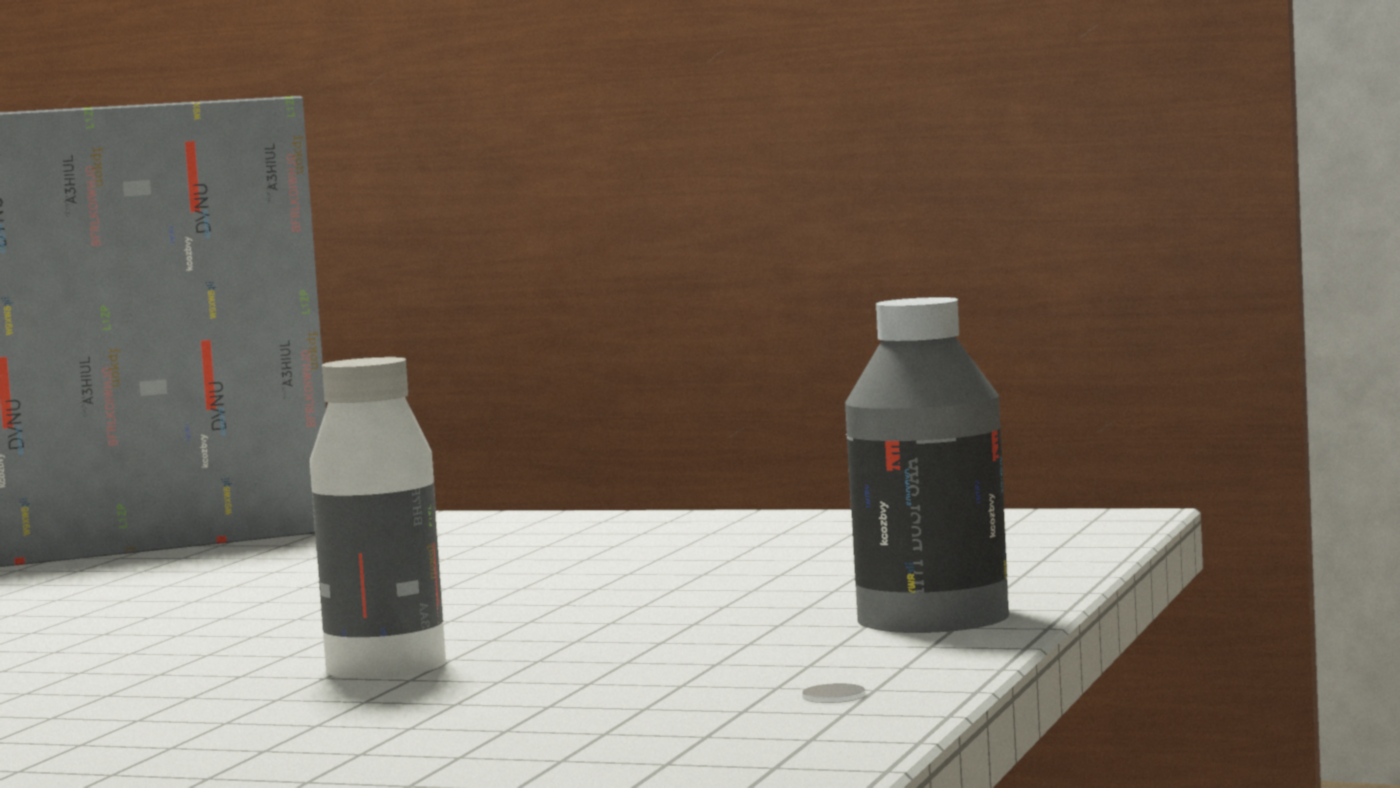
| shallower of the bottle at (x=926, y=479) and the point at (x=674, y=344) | The bottle at (x=926, y=479) |
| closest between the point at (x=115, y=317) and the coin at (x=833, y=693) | The coin at (x=833, y=693) |
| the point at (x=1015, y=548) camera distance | 1.14 m |
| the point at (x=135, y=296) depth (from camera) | 1.26 m |
